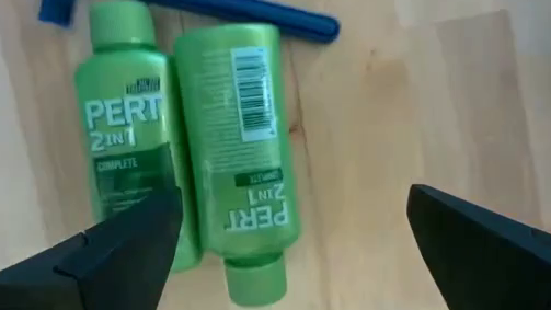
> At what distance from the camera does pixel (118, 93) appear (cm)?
I'd estimate 11.4 centimeters.
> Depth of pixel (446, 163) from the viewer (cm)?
Close to 14.4 centimeters.
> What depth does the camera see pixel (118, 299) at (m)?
I'd estimate 0.070 meters.
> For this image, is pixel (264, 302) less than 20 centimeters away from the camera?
yes
